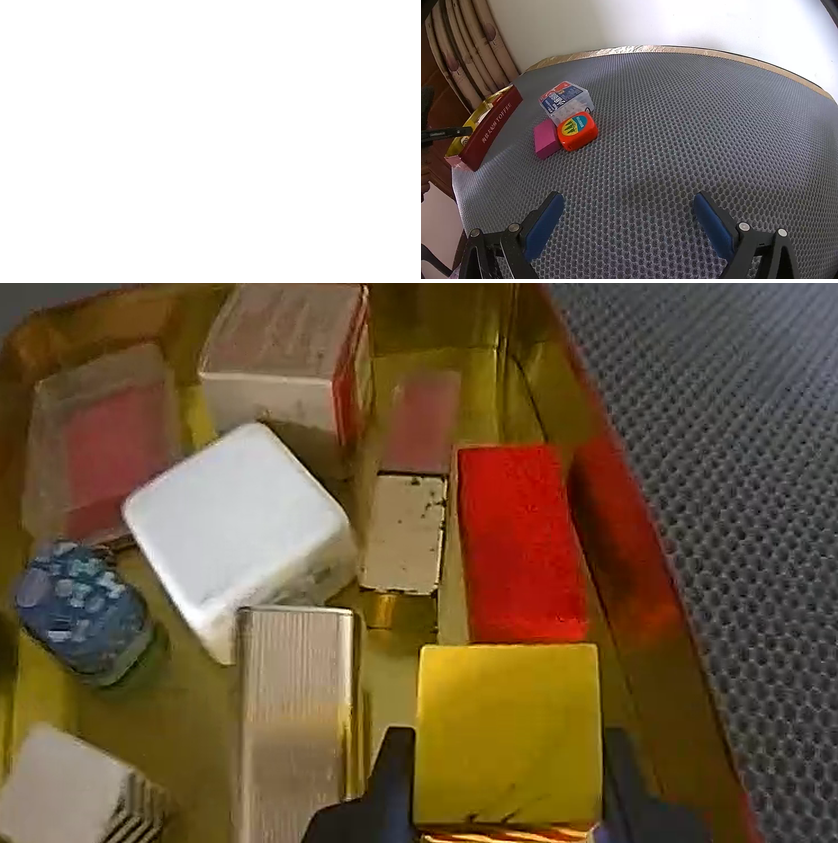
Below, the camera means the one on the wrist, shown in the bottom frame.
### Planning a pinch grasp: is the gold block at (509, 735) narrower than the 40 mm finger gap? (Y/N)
Y

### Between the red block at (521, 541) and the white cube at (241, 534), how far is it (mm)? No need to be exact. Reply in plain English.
Straight line: 73 mm.

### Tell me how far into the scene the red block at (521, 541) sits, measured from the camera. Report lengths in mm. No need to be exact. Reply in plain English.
The red block at (521, 541) sits about 182 mm away.

